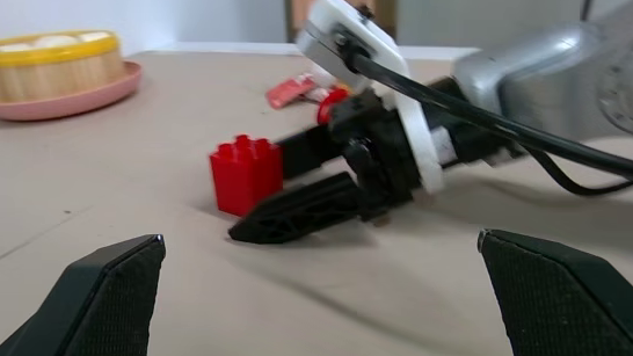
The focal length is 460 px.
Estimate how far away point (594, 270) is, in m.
0.072
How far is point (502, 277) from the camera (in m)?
0.092
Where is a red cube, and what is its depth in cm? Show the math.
Pixel: (245, 175)
Opposite edges: (212, 179), (282, 169)
Apparent size = √((282 − 212)² + (179 − 169)²) = 71 px
Physical size ≈ 4.1 cm
Distance from the camera = focal length × physical size / apparent size = 460 × 4.1 / 71 = 26.6 cm
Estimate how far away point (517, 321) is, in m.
0.087
